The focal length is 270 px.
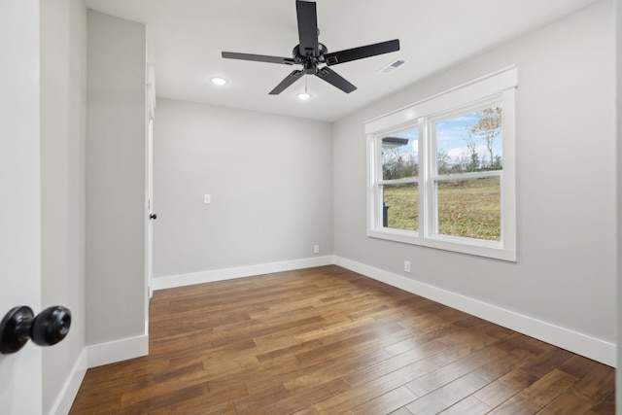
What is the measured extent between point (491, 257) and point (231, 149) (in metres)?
3.39

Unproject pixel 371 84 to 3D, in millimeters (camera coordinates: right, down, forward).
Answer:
(708, -1438, 3154)

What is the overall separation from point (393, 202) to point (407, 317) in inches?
64.8

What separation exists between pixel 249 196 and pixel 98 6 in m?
2.56

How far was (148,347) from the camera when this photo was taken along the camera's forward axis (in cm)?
204

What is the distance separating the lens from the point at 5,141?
41cm

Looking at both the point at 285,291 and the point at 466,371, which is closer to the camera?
the point at 466,371

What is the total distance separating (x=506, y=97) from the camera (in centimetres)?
236

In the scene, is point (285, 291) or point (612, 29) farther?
point (285, 291)

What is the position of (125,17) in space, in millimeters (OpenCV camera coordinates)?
(-1346, -1378, 1968)

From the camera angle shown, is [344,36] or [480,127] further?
[480,127]

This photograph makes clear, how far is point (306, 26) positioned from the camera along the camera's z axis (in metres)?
1.70

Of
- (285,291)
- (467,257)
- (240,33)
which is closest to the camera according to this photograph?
(240,33)

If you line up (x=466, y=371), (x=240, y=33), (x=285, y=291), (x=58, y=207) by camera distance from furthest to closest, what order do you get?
1. (x=285, y=291)
2. (x=240, y=33)
3. (x=466, y=371)
4. (x=58, y=207)

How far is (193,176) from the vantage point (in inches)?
144

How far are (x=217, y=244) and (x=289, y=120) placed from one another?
2.21 m

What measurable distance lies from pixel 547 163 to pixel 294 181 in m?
3.10

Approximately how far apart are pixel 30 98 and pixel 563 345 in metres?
3.11

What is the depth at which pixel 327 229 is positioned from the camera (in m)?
4.69

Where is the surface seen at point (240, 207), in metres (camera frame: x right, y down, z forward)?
(-1.04, 0.00, 3.98)

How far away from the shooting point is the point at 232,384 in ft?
5.48

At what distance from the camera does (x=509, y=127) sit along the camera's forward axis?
7.70 feet

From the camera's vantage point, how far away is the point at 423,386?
165cm
